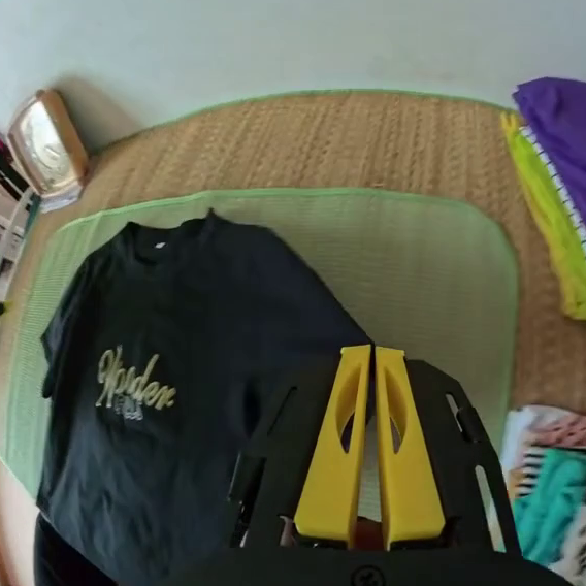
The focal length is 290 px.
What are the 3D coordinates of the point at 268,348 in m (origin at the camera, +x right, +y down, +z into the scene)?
(-0.031, 0.067, 0.360)

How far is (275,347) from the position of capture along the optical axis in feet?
1.168

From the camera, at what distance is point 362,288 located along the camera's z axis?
0.356 m

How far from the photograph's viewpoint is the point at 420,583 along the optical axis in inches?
1.17

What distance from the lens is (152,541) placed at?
0.317 m

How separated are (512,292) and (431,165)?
23.5cm

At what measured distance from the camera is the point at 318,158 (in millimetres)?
472

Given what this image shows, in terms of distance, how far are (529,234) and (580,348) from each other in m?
0.172

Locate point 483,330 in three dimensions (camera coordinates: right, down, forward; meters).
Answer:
(0.220, 0.037, 0.286)

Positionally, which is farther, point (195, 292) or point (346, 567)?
point (195, 292)

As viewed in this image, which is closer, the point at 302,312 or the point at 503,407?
the point at 503,407

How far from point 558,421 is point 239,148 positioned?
26.03 inches

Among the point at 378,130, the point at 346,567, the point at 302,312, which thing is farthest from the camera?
the point at 378,130

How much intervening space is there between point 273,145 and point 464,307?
0.428m

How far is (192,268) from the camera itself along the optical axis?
0.452m

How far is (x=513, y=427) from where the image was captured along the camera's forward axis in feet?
0.742

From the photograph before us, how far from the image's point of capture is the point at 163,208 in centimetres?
54.9

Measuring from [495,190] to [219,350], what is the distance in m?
0.459

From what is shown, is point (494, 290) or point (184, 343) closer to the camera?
point (494, 290)

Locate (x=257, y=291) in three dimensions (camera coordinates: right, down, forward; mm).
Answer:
(-48, -3, 397)

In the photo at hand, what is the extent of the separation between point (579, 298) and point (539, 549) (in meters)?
0.293

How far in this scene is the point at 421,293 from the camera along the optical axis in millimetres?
329

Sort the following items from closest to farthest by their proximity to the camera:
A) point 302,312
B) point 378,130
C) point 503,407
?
point 503,407 < point 302,312 < point 378,130
